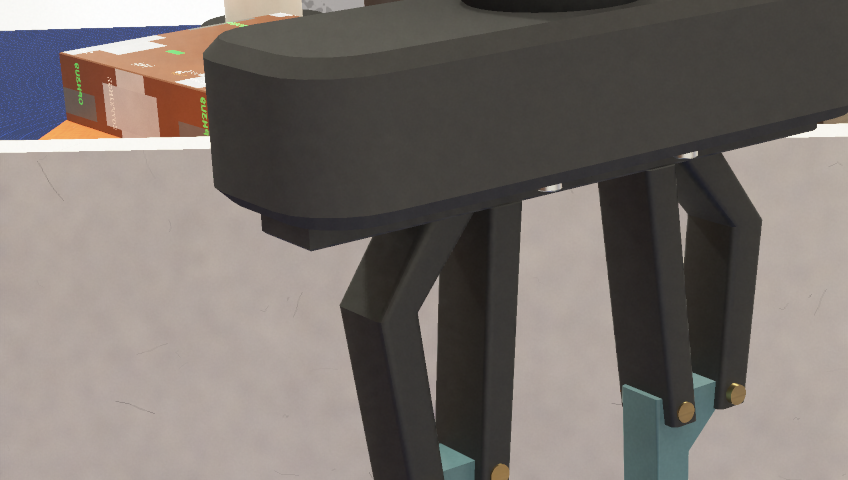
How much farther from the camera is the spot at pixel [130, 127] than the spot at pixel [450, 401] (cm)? The spot at pixel [130, 127] is farther from the camera than the spot at pixel [450, 401] by 93.3 centimetres.
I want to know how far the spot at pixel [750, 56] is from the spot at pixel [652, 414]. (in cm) As the crow flies, the spot at pixel [750, 56] to the spot at pixel [652, 414] is 8.1 centimetres.
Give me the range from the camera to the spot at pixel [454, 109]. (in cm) Measured from the camera, the spot at pixel [454, 109] is 32.4 centimetres away.
